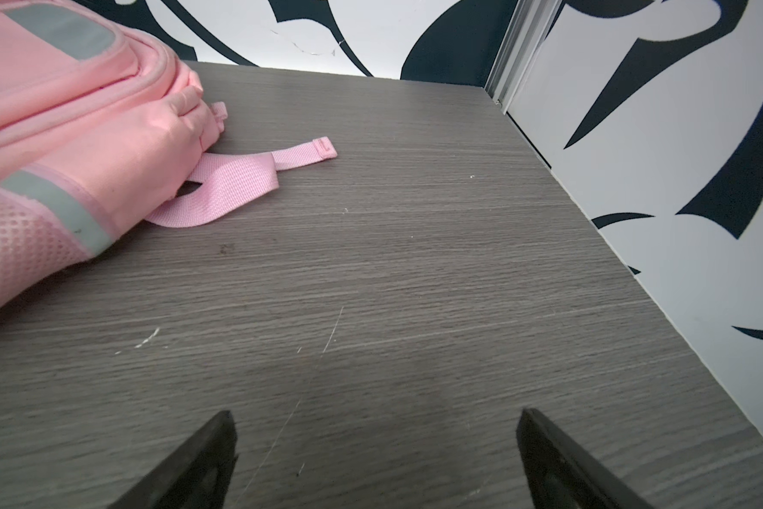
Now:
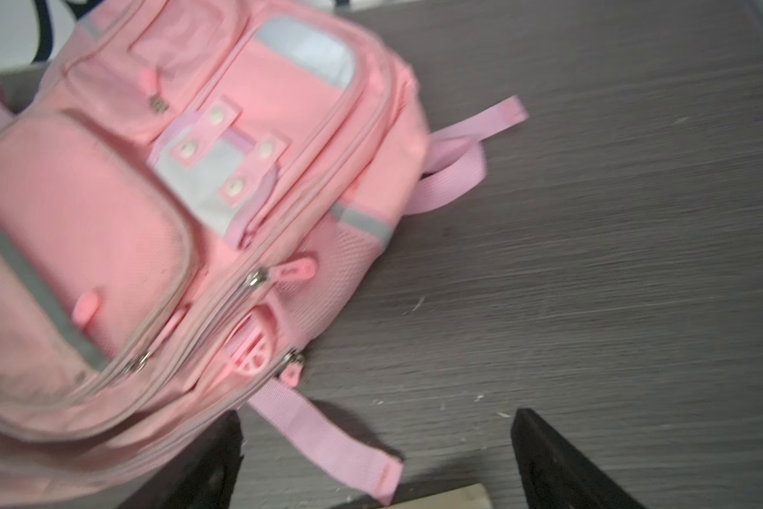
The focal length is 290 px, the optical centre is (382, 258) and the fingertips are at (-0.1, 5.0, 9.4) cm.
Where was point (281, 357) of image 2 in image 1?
out of view
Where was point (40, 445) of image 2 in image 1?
out of view
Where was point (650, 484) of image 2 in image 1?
out of view
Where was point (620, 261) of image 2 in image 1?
[421, 286]
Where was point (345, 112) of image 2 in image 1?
[81, 81]
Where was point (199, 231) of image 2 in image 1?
out of view
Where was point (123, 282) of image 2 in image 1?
out of view
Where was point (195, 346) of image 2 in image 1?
out of view
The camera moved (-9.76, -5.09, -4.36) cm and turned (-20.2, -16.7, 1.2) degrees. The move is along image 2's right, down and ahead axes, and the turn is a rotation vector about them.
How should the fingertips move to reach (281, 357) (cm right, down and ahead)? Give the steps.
In image 1: out of view, so can't triangulate
Depth ≈ 18.7 cm
Right of the camera ≈ -6.5 cm
Down from the camera ≈ 6.0 cm
Offset = (right, down, depth) - fingertips = (-6.5, 6.0, 18.7) - (-0.1, 5.0, 9.4) = (-6.4, 1.0, 9.3) cm
Would closing now pinch that exact spot? no
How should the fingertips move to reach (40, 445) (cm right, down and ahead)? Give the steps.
In image 1: out of view, so can't triangulate
Depth ≈ 18.4 cm
Right of the camera ≈ -21.9 cm
Down from the camera ≈ 11.2 cm
Offset = (right, down, depth) - fingertips = (-21.9, 11.2, 18.4) - (-0.1, 5.0, 9.4) = (-21.8, 6.2, 9.0) cm
Would closing now pinch that exact spot? no
